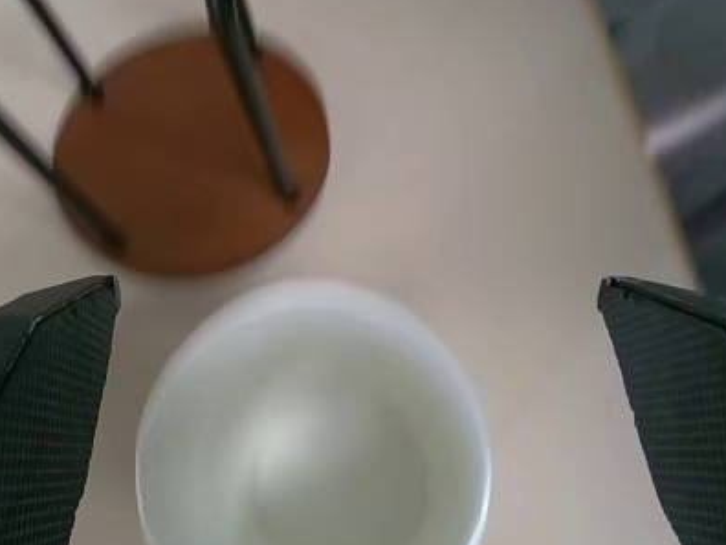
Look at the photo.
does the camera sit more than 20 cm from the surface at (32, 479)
Nope

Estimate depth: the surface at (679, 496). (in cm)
Roughly 8.9 cm

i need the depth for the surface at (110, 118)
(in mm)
Roughly 268 mm

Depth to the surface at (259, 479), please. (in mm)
Roughly 230 mm

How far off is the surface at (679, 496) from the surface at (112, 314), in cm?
Roughly 7.6 cm

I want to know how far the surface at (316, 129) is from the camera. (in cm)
Roughly 26.7 cm

